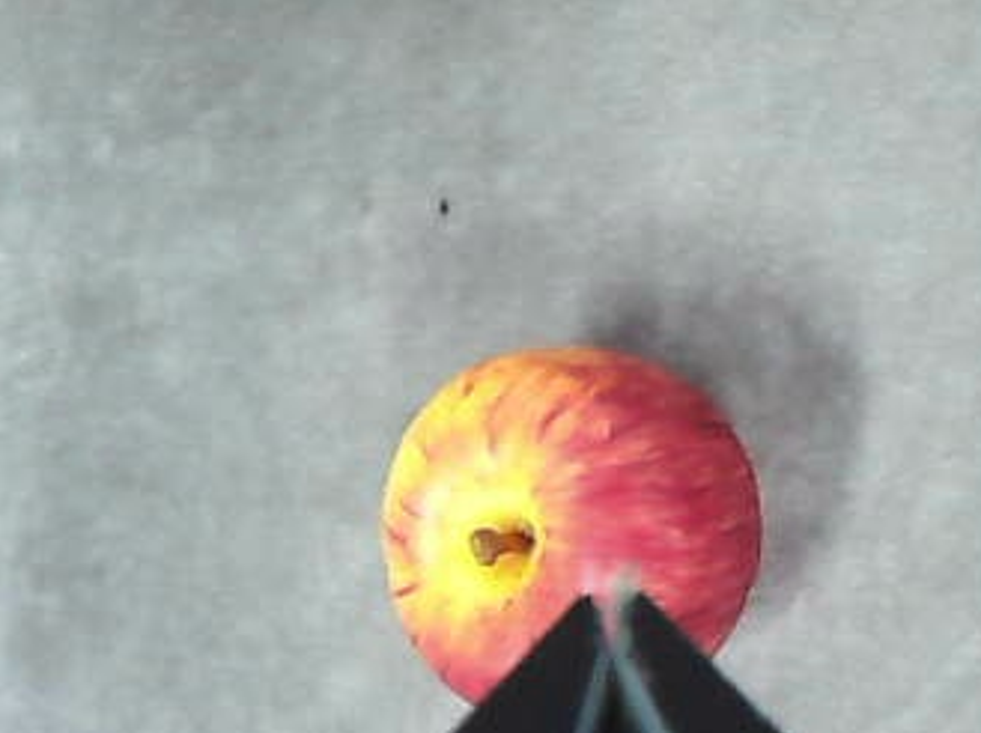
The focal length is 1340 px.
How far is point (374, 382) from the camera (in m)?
0.34
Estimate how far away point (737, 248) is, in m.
0.31
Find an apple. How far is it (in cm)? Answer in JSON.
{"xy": [571, 475], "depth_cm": 24.6}
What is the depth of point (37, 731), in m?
0.38
